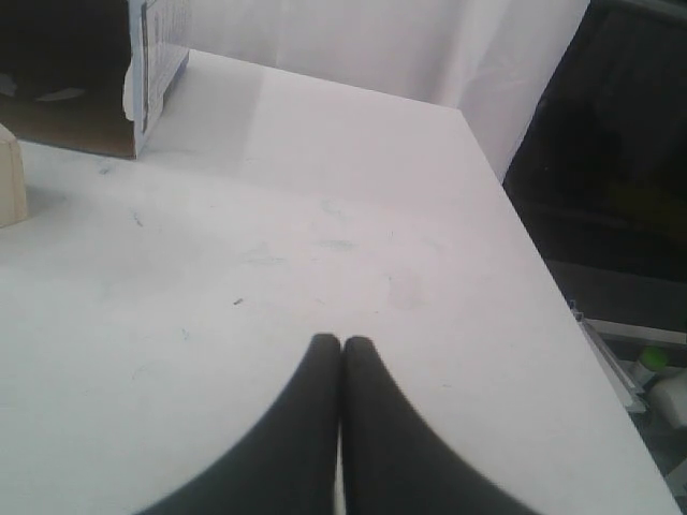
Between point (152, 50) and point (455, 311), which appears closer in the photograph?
point (455, 311)

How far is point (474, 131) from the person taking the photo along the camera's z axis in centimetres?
85.8

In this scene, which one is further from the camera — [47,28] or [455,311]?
[47,28]

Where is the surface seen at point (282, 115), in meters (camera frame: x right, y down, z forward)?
(-0.068, -0.138, 0.610)

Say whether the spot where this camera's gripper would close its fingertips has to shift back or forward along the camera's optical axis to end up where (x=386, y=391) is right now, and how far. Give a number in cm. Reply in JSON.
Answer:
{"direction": "back", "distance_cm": 2.9}

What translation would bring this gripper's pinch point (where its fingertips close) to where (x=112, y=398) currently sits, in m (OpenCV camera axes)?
(-0.119, 0.053, 0.158)

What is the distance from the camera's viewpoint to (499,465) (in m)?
0.30

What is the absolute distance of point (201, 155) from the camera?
0.49m

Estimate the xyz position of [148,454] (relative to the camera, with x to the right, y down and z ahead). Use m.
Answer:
(-0.094, 0.107, 0.259)

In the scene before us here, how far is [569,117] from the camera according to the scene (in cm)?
199.1

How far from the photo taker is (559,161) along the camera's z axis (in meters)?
2.10

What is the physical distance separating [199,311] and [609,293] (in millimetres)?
1890

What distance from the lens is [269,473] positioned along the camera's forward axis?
0.07 meters

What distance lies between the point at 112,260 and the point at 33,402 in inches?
4.45

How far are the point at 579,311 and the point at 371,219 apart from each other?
149.4 cm

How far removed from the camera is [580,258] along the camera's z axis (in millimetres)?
2057

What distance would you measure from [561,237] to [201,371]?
6.826 ft

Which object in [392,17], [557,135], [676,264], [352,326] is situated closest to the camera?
[352,326]

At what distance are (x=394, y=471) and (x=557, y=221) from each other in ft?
7.73

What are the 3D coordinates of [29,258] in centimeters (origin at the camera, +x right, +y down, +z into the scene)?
(-19.9, 1.5, 34.1)

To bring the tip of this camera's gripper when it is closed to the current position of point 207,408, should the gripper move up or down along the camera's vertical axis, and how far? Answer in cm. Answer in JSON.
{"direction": "down", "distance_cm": 6.2}

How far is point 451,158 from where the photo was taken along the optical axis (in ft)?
2.05

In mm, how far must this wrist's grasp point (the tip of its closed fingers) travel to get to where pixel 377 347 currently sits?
237

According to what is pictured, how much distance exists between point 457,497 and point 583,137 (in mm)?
2211

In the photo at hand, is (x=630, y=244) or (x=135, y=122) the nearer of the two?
(x=135, y=122)

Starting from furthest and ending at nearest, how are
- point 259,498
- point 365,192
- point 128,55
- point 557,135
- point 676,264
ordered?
point 676,264
point 557,135
point 365,192
point 128,55
point 259,498

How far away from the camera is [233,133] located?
0.55 metres
